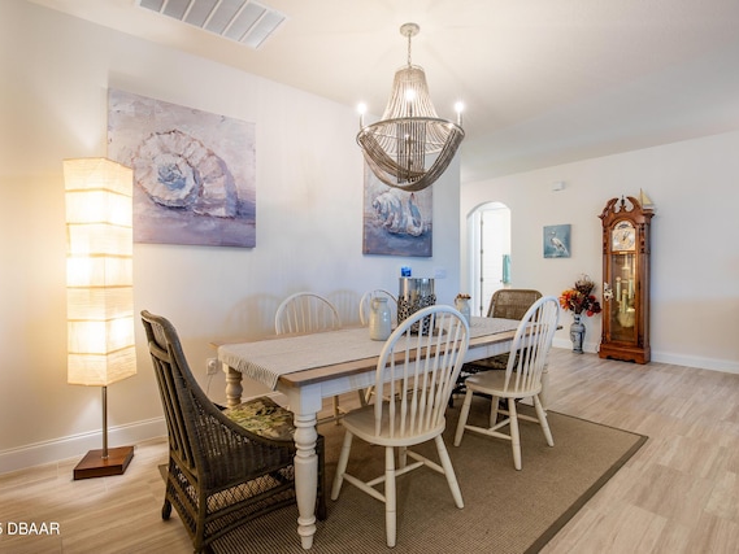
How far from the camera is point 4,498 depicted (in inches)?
72.6

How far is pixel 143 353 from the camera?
97.6 inches

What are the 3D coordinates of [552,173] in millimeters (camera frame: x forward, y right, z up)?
(5468, 2579, 1463)

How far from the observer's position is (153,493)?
1.91 meters

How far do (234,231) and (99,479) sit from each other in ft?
5.39

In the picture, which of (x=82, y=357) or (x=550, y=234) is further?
(x=550, y=234)

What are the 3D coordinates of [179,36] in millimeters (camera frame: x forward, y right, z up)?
(2442, -1190, 1508)

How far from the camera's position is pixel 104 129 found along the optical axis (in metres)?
2.33

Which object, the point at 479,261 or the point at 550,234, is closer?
the point at 550,234

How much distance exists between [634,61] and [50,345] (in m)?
4.12

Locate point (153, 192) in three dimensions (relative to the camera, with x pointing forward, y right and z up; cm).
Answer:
(247, -137, 54)

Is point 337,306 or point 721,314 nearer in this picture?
point 337,306

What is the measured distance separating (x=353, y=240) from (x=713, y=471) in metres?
2.82

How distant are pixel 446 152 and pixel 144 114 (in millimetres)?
1882

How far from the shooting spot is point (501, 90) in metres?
3.12

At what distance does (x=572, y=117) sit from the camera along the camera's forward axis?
367 centimetres

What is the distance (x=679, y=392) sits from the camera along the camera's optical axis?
11.3 ft

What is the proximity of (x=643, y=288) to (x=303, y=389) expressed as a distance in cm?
455

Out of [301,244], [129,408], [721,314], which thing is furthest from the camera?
[721,314]

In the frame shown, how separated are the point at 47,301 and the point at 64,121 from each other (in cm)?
103

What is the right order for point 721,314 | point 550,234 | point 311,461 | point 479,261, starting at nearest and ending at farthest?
1. point 311,461
2. point 721,314
3. point 550,234
4. point 479,261

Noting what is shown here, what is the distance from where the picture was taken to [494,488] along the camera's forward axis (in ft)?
6.28

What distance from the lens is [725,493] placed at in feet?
6.15
